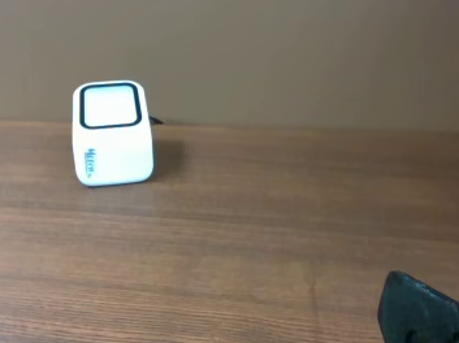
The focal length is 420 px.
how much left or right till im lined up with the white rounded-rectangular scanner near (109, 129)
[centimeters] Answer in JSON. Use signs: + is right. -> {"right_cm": -7.9}
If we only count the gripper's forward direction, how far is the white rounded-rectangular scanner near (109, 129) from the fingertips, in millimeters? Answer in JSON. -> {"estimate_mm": 370}
